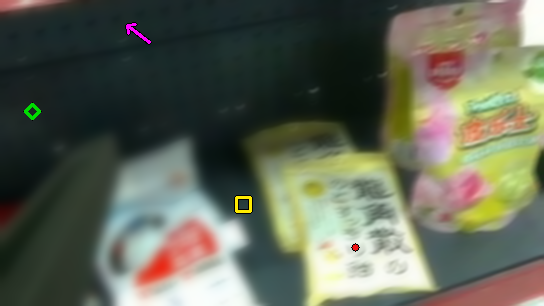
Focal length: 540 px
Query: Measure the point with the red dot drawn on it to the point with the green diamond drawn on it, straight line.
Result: 38 cm
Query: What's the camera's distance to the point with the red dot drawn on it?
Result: 55 cm
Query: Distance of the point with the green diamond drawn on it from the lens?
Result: 60 cm
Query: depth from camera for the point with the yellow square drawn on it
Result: 62 cm
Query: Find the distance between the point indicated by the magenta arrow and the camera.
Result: 58 cm
